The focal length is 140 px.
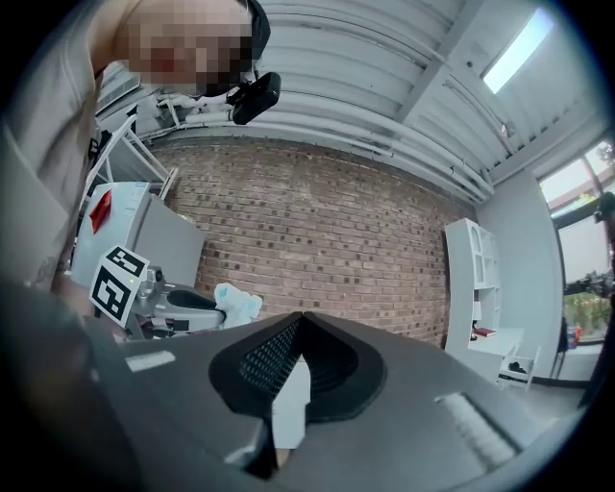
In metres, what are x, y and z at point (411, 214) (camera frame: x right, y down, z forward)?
(0.972, -0.256, 1.150)

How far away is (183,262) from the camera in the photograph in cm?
62.7

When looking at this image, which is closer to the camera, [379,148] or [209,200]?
[209,200]

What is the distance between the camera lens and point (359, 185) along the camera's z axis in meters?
1.142

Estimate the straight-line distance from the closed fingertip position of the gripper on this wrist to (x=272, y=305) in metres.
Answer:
0.830

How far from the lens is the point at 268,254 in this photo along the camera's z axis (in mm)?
914

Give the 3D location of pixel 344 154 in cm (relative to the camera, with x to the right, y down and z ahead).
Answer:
(36.4, -83.2, 122.2)

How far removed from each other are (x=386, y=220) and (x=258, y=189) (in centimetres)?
103.4

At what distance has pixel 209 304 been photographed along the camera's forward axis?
20.5cm

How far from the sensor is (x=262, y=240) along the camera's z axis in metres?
0.930

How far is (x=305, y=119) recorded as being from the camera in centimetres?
94.9

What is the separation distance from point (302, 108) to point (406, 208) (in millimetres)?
1266

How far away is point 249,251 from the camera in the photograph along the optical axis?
90.3 cm

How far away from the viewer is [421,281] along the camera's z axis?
1005 millimetres

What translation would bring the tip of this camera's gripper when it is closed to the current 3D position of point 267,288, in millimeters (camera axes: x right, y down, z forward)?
(-230, 233, 755)

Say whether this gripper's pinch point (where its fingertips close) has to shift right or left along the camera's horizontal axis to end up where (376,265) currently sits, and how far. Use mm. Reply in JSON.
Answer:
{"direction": "right", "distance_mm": 517}

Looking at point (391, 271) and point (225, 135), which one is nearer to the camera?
point (391, 271)

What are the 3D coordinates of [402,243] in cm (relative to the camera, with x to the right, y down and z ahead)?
(78.7, 0.8, 106.1)

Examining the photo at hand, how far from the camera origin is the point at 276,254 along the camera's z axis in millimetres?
920

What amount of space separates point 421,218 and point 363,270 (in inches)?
32.86

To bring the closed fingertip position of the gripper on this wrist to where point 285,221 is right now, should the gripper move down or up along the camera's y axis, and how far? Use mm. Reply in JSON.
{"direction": "up", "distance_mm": 198}

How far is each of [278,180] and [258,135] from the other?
594 millimetres

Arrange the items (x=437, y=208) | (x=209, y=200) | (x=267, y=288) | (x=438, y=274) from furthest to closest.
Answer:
(x=437, y=208), (x=438, y=274), (x=209, y=200), (x=267, y=288)

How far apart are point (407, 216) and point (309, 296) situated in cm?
108.7

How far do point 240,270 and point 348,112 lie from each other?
134.2cm

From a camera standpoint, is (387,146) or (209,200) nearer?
(209,200)

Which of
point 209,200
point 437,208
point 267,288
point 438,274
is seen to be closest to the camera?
point 267,288
